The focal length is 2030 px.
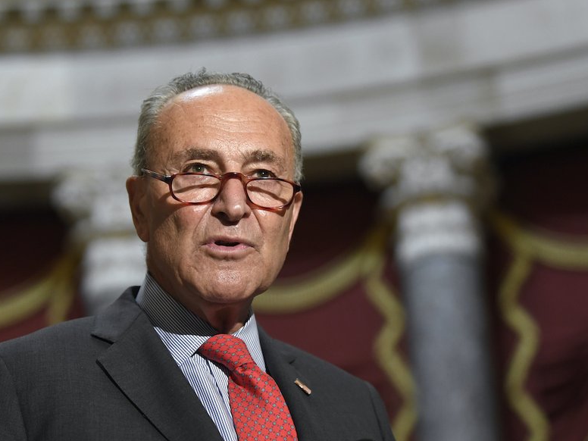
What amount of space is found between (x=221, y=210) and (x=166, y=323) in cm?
22

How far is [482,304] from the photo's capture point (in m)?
12.7

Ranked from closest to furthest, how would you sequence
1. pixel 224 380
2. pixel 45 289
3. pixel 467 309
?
pixel 224 380 → pixel 467 309 → pixel 45 289

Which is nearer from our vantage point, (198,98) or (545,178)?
(198,98)

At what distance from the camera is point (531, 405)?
41.0 feet

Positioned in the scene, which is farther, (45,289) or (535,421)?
(45,289)

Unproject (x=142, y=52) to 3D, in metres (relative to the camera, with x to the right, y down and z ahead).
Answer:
(-1.09, -1.20, 14.51)

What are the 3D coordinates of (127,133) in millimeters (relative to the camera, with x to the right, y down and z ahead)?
(-1150, -600, 14006)

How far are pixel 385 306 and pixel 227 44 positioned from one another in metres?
2.25

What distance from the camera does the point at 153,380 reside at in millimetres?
3155

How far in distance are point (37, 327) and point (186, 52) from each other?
7.31 ft

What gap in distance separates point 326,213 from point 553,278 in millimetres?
1944

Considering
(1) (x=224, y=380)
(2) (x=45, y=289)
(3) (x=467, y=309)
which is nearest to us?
(1) (x=224, y=380)

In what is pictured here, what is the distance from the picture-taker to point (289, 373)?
11.6 feet

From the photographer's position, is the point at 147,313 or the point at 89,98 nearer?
the point at 147,313

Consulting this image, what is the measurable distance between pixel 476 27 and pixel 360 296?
198cm

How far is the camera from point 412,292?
12.7 m

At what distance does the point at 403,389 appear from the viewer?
42.6 feet

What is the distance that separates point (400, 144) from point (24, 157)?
273cm

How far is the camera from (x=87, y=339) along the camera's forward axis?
3.28 m

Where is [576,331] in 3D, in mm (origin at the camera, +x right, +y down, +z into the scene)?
(1761, 692, 12634)

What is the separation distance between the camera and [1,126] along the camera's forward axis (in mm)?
14007

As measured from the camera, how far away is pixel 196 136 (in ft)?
11.1
